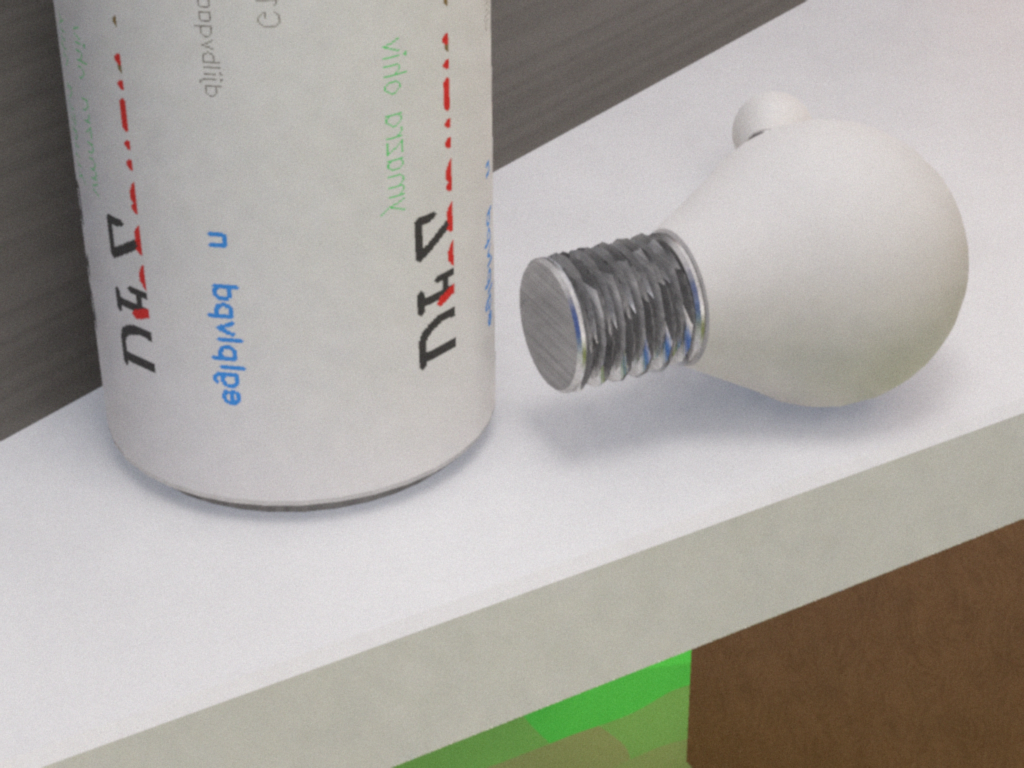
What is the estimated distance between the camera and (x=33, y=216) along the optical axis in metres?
0.359

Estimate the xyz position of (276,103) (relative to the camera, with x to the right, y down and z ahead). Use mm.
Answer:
(-37, -44, 304)

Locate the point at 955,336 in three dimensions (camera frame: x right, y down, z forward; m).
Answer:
(0.092, -0.010, 0.402)

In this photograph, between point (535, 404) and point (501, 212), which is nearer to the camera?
point (535, 404)

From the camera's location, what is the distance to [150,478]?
0.356 metres

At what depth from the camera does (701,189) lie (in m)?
0.360

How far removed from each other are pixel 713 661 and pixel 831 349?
3.348 ft

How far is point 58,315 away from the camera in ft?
1.217

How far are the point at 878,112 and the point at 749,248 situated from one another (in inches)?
7.15

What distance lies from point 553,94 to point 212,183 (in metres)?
0.194

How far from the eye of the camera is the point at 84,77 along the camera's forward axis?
1.038ft

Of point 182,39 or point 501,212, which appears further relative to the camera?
point 501,212

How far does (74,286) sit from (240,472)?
0.200 feet

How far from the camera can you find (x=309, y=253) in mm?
317

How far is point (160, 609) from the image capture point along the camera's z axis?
1.052ft

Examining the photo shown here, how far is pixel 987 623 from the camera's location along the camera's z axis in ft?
3.525

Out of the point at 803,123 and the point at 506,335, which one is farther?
the point at 506,335
